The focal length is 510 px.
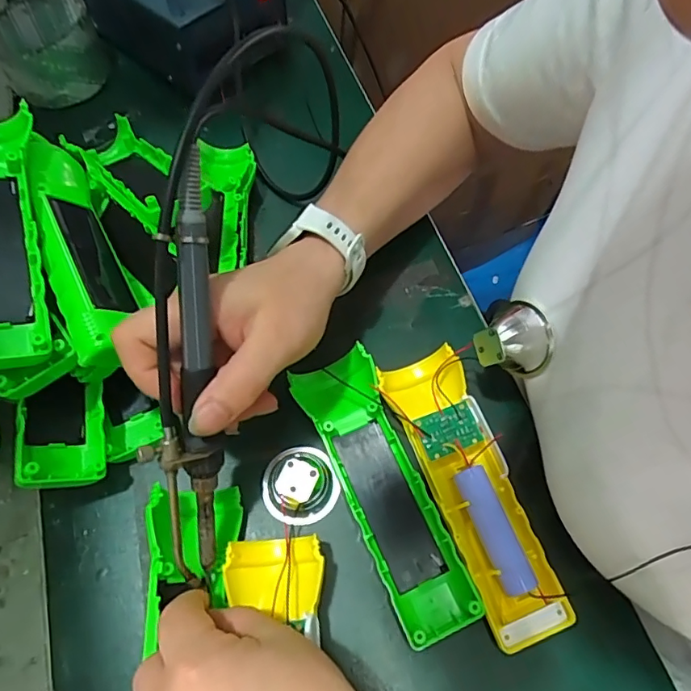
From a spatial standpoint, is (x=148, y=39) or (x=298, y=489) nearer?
(x=298, y=489)

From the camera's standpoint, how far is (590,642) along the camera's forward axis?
0.271 m

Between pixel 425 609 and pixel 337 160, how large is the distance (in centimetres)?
28.7

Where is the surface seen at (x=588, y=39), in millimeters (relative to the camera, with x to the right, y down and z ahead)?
(121, -151, 253)

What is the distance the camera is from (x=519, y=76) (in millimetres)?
292

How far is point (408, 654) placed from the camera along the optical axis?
266 mm

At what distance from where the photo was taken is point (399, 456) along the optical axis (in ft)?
0.983

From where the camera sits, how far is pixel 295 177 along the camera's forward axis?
1.408 ft

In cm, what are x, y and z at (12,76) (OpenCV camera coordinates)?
(-27.1, -21.9, 41.5)

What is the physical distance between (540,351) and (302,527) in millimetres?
168

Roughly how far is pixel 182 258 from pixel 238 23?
0.289m

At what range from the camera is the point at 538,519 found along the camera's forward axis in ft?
1.028

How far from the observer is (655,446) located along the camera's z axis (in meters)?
0.221

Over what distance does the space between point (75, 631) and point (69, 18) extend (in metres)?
0.484

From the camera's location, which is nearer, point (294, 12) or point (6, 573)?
point (6, 573)

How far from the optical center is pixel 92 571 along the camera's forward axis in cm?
28.2

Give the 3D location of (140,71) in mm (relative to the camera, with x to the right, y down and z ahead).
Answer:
(-181, -243, 451)

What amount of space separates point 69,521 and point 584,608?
0.294 metres

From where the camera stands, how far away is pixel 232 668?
18.6 cm

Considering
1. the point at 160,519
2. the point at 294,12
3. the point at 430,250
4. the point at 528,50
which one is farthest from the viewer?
the point at 294,12

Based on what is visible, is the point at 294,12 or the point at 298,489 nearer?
the point at 298,489

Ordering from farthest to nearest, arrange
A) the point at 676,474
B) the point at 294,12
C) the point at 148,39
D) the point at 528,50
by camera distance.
the point at 294,12
the point at 148,39
the point at 528,50
the point at 676,474

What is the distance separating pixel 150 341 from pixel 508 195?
105.8 cm
